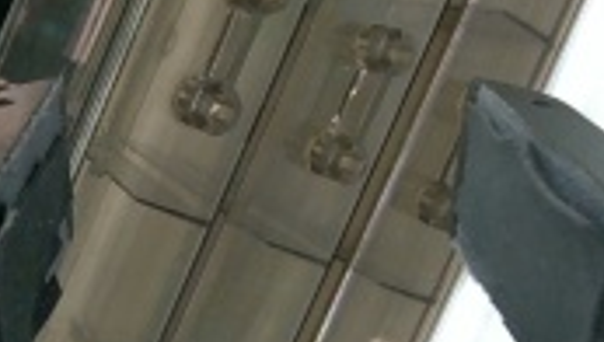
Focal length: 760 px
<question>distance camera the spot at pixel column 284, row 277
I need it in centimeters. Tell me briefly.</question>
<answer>The depth is 17.4 centimeters.</answer>
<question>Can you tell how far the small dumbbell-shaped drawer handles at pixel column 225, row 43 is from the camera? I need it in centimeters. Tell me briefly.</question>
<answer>Roughly 15.0 centimeters.</answer>
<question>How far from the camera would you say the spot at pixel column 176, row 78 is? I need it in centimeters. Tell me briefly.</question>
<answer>That's 14.9 centimeters.</answer>
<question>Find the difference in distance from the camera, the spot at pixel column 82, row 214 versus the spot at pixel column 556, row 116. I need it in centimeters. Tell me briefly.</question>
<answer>I'd say 4.9 centimeters.</answer>
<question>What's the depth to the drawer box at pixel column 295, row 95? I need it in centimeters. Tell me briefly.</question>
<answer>Roughly 16.4 centimeters.</answer>
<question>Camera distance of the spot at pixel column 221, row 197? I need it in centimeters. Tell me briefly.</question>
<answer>Around 16.1 centimeters.</answer>
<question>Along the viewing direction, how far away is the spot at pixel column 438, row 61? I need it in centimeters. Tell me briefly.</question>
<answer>Roughly 18.0 centimeters.</answer>
